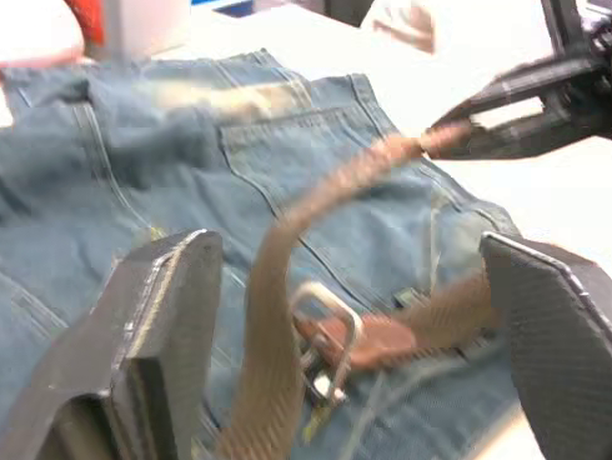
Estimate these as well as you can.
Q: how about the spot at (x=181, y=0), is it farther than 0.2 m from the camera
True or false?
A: true
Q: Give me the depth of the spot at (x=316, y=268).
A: The spot at (x=316, y=268) sits about 30.1 cm away.
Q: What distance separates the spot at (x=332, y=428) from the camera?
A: Maybe 20.9 cm.
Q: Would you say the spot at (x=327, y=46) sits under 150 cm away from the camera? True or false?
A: true
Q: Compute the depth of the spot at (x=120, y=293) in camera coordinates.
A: Roughly 7.1 cm.
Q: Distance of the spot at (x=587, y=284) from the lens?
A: Depth: 7.2 cm.
